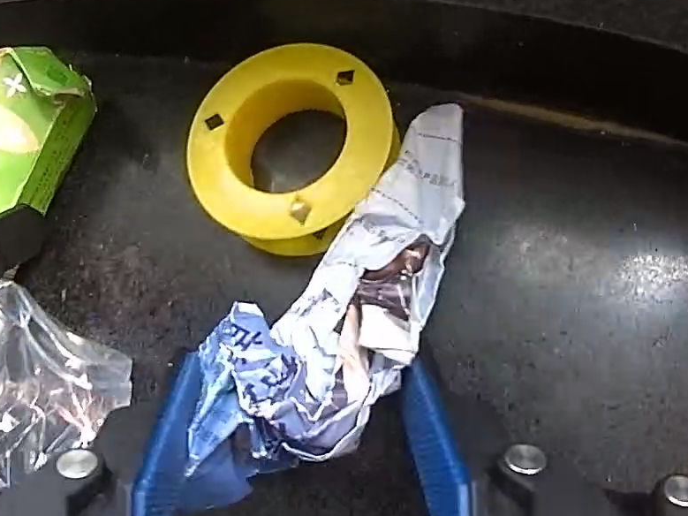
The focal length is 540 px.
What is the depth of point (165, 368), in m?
0.15
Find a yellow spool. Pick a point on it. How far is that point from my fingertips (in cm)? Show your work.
Where the fingertips would meet: at (306, 375), depth ≈ 12.9 cm
Yellow spool: at (276, 84), depth ≈ 14.8 cm
Ahead = object depth − fingertip depth = 14.8 − 12.9 = 1.9 cm
Right of the fingertips ≈ -0.8 cm
Down from the fingertips ≈ -7.6 cm
Distance = √(ahead² + right² + down²) = √(1.9² + (-0.8)² + (-7.6)²) = 7.9 cm
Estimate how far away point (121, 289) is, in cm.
16.5
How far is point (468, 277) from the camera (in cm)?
13.6
